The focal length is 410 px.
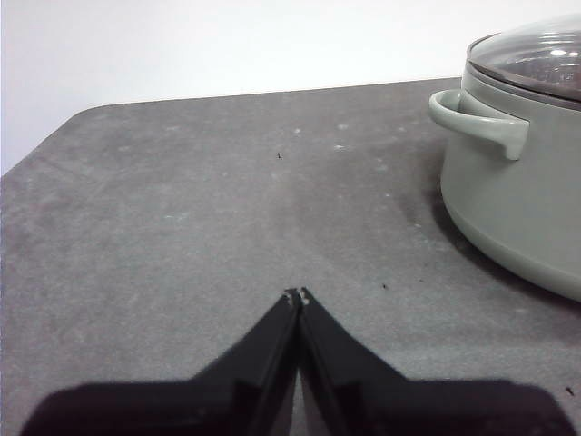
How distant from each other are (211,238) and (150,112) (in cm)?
41.3

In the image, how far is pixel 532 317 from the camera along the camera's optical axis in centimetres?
27.6

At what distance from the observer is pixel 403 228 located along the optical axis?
1.221 feet

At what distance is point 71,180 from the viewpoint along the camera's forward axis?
497mm

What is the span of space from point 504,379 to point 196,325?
0.198m

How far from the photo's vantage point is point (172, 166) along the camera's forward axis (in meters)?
0.513

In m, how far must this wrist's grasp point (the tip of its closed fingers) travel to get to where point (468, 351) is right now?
0.174

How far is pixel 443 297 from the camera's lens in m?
0.298

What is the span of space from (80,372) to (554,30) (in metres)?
0.459

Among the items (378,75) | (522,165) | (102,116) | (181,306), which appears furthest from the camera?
(378,75)

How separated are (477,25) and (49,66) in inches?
29.27

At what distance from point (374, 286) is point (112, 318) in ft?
0.637

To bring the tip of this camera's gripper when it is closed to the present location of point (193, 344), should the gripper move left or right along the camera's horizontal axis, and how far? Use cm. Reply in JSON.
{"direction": "left", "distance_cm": 6.9}

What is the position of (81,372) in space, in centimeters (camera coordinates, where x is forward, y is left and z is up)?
(26.3, 13.7, -9.8)

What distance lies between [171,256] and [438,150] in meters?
0.335

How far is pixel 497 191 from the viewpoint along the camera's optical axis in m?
0.274

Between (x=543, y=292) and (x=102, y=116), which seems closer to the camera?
(x=543, y=292)

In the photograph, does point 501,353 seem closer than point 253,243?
Yes

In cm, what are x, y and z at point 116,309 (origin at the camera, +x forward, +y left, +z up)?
(30.8, 13.4, -6.8)

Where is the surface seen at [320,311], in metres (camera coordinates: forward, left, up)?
(0.113, -0.006, -0.025)

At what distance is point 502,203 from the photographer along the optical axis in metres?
0.274

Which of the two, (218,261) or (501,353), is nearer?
(501,353)

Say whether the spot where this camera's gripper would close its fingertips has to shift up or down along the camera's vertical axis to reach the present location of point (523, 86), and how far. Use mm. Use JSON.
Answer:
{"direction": "up", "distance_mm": 104}

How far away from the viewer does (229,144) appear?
1.829 ft

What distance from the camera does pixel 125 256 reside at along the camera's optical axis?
0.363 metres

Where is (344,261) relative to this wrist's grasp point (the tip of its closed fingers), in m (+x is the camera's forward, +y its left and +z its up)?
(0.207, -0.039, -0.008)

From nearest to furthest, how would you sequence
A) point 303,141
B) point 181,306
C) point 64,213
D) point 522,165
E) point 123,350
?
1. point 522,165
2. point 123,350
3. point 181,306
4. point 64,213
5. point 303,141
